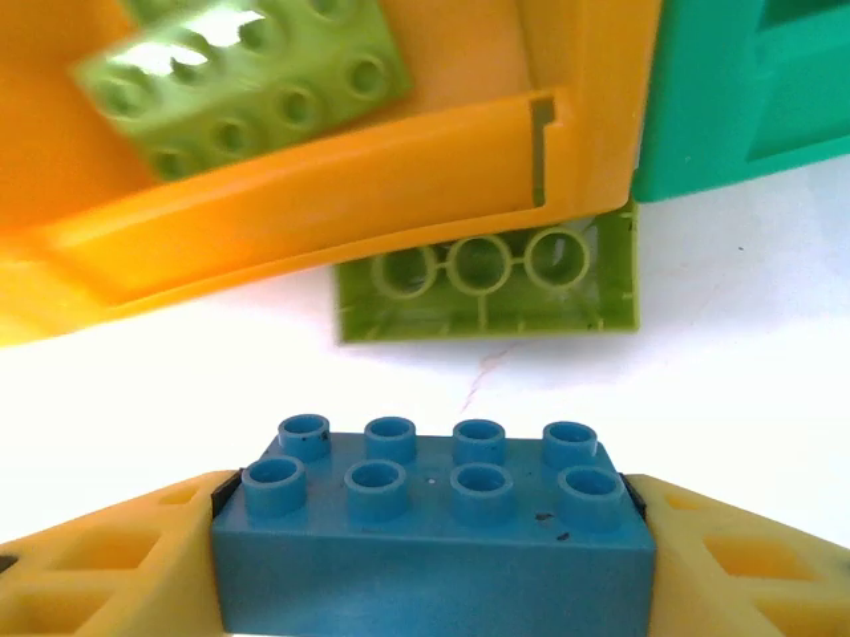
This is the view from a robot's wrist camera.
If the gripper traveled in a straight line from the camera to each object, which trip would be shorter, the lime lego located at 485,282 or the light blue eight-stud lego located at 432,524? the light blue eight-stud lego
Imagine walking toward the camera from a point far beyond both objects along its line of sight. Which would you reach second, the lime lego located at 485,282 or the light blue eight-stud lego located at 432,524? the light blue eight-stud lego
